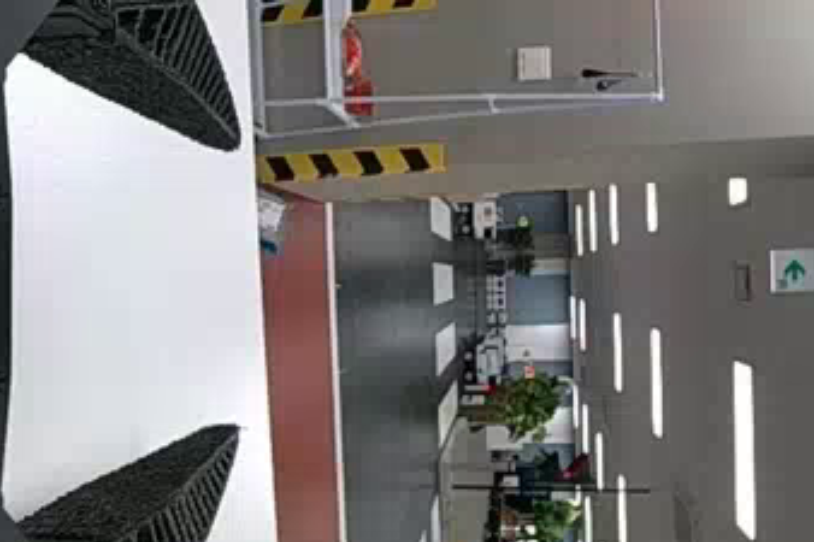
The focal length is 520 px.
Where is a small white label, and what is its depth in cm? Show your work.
Pixel: (793, 261)
Edge pixels: (795, 249), (795, 292)
Apparent size = 292 - 249 = 43 px
Actual size ≈ 23.0 cm
Distance = focal length * actual size / apparent size = 520 * 23.0 / 43 = 278.1 cm
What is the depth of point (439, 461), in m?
6.368
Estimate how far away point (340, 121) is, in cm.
207.8
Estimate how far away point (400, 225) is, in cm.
498.4
